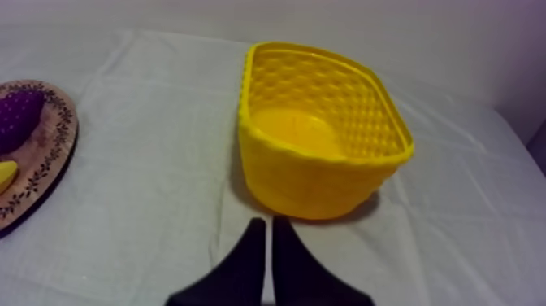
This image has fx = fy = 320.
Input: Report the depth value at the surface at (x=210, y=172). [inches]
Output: Around 13.9 in
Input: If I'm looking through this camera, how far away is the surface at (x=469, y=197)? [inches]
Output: Around 17.0 in
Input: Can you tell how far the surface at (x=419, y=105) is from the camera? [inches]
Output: Around 23.8 in
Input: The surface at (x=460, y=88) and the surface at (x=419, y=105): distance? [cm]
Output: Around 22.3 cm
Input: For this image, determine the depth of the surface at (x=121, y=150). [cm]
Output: Around 34.3 cm
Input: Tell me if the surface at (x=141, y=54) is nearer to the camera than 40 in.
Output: Yes
